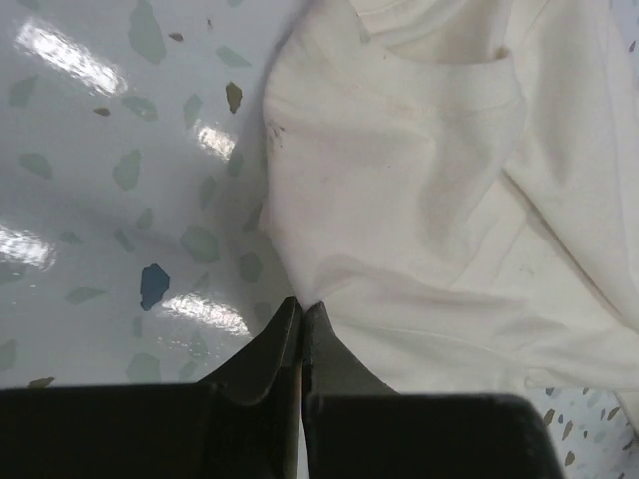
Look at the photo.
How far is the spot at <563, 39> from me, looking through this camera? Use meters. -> Approximately 0.210 m
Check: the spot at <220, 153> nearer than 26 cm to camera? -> Yes
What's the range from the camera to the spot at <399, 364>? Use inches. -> Approximately 8.6 in
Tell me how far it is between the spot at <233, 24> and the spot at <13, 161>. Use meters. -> Approximately 0.100 m
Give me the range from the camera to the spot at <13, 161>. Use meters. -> Approximately 0.142 m
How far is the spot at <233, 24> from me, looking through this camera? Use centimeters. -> Approximately 16.3 cm
